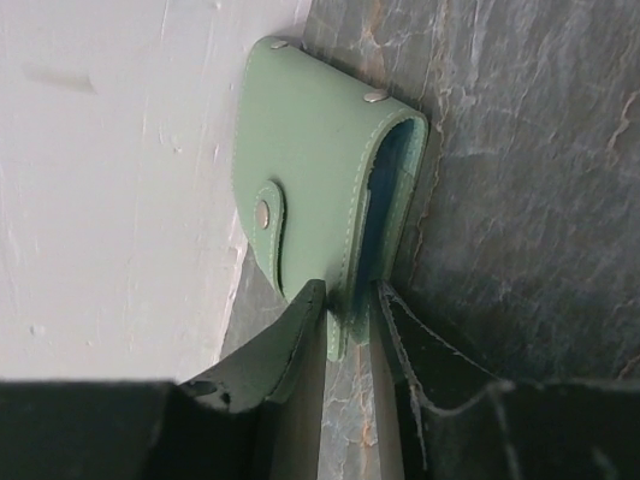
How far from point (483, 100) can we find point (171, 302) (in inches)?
8.42

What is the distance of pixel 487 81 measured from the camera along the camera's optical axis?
0.113m

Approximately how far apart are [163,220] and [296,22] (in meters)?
0.108

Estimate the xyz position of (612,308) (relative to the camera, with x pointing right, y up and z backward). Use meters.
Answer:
(0.052, -0.012, -0.089)

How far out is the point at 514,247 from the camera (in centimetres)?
10.9

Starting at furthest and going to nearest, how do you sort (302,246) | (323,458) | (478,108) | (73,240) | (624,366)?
(73,240), (323,458), (302,246), (478,108), (624,366)

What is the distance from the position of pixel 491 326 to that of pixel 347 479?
98 mm

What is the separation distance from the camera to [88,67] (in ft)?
0.606

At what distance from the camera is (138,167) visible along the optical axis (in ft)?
0.721

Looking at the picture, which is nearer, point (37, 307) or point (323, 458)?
point (323, 458)

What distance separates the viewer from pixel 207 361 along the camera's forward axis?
0.328m

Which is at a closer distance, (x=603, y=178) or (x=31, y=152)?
(x=603, y=178)

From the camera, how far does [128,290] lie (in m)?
0.266

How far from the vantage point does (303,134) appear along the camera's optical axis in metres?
0.161

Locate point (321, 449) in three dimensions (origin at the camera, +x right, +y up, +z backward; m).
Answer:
(0.001, -0.080, -0.200)

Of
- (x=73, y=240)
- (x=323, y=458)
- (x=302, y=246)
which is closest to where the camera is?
(x=302, y=246)

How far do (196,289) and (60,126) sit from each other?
0.114m

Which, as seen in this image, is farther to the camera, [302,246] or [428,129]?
[302,246]

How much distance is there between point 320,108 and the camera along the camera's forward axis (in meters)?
0.153

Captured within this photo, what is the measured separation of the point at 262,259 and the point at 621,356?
128 mm

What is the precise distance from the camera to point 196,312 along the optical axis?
295mm

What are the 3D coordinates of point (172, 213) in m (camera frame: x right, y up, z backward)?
(-0.067, 0.012, -0.243)
